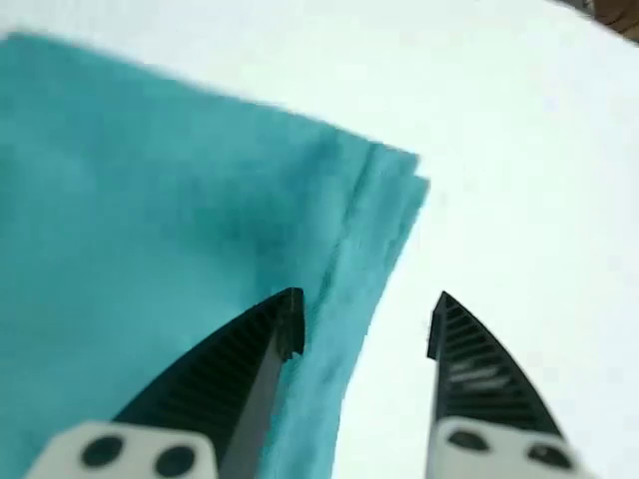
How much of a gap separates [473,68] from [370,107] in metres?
0.075

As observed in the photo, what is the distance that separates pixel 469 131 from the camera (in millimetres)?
259

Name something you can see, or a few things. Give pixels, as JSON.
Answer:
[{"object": "teal shirt", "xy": [150, 219]}]

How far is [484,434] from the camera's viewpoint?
0.251 ft

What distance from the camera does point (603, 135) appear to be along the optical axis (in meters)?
0.304

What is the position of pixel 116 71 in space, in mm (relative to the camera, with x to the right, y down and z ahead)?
(-87, -68, 183)

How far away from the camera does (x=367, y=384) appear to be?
0.731 ft

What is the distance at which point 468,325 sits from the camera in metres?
0.115

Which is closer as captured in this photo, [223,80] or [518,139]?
[223,80]

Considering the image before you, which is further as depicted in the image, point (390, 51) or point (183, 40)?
point (390, 51)

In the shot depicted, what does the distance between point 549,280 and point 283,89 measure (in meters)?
0.193

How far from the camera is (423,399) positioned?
235 mm

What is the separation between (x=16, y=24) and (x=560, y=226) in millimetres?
297

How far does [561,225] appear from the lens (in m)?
0.283

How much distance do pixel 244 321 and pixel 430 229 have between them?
15.2 cm

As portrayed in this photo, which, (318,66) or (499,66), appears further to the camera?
(499,66)

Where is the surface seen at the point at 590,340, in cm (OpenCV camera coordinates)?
(16.4, 6.4, 28.5)

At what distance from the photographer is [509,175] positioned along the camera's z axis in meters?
0.269
